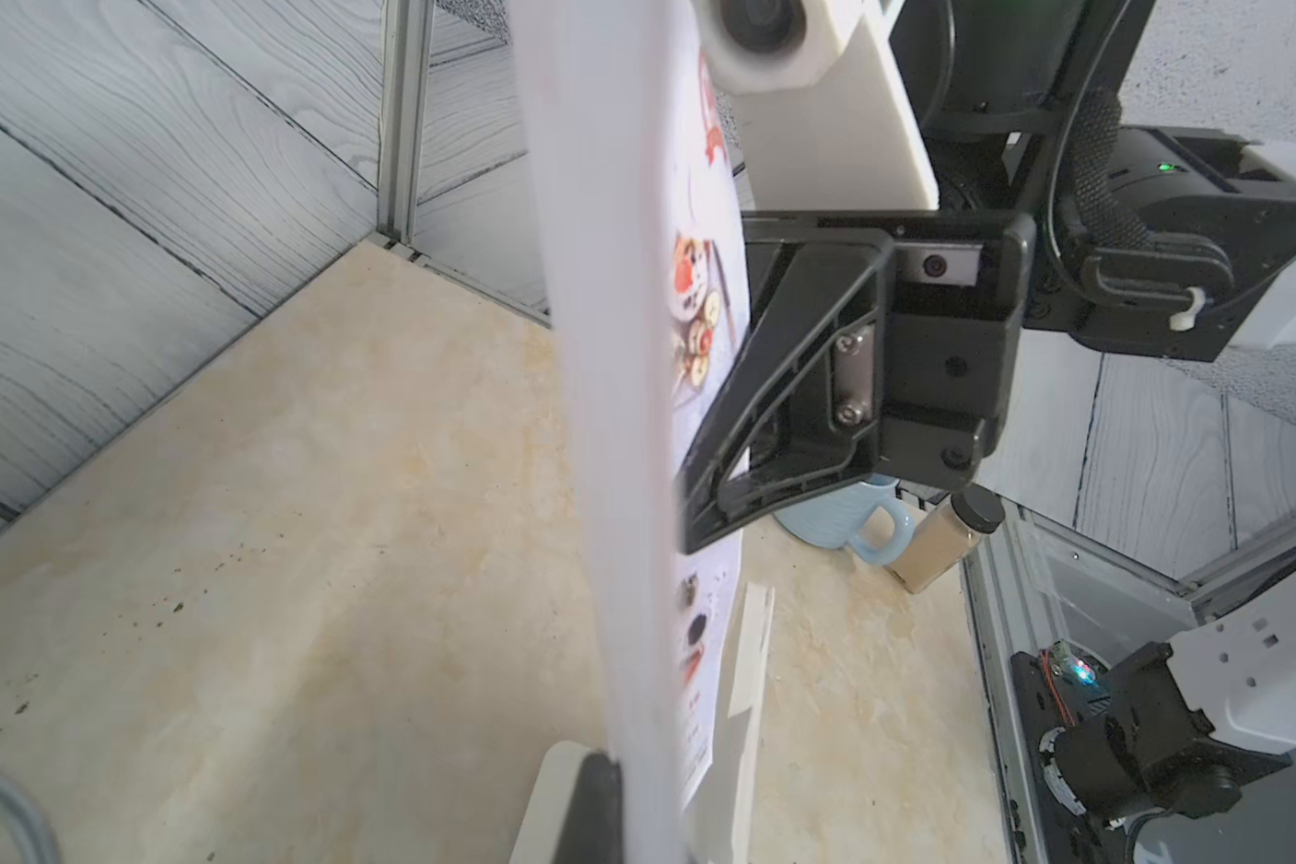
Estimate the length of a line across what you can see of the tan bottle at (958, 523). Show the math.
Actual span ~ 10.7 cm
Endpoints: (898, 577), (993, 494)
Span in the image = sqrt((993 - 898)**2 + (577 - 494)**2) = 126 px
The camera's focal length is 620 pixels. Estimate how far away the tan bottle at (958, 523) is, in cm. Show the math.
Distance from the camera = focal length * actual span / span in the image = 620 * 10.7 / 126 = 52.7 cm
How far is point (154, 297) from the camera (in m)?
0.43
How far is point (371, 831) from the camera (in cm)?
33.5
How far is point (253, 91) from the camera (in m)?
0.44
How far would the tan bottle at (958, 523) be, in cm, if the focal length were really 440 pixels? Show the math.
Distance from the camera = focal length * actual span / span in the image = 440 * 10.7 / 126 = 37.4 cm
